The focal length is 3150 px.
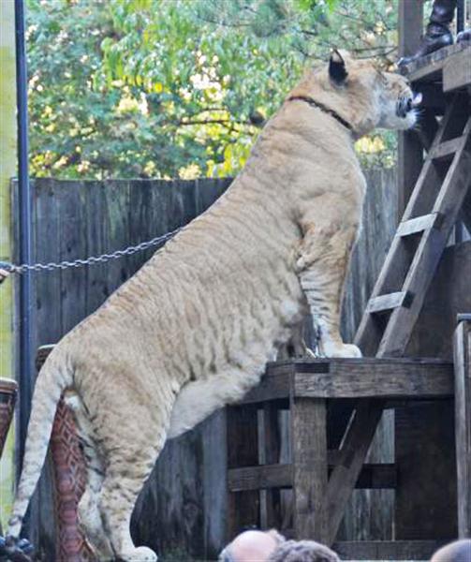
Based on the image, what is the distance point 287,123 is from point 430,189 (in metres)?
1.03

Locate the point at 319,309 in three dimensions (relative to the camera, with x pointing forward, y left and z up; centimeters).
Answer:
(1446, -39, -13)

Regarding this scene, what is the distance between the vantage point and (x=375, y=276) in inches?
686

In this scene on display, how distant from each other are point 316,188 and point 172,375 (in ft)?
3.82

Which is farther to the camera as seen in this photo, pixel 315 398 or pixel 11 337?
pixel 11 337

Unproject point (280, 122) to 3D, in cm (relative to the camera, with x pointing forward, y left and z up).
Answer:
(1504, -21, 76)

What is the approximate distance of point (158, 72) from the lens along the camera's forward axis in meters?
27.2

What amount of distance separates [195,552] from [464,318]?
3854mm

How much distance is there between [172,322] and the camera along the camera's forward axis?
14.3 meters

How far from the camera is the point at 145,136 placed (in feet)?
105

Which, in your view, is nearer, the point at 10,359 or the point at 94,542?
the point at 94,542

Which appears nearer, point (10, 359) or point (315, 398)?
point (315, 398)

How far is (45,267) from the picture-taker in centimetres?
1504

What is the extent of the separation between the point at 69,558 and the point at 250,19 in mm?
10149

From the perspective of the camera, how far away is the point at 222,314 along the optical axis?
14.4 meters

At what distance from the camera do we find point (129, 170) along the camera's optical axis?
33.1m

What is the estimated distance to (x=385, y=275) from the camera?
15.6m

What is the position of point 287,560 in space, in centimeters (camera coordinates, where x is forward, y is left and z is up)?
(779, -13, -69)

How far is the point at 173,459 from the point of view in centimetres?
1695

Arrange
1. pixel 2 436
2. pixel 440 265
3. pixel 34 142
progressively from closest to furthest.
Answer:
pixel 2 436 < pixel 440 265 < pixel 34 142

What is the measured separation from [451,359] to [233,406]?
141 cm

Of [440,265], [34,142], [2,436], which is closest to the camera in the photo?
[2,436]

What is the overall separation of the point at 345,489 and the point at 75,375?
1348mm
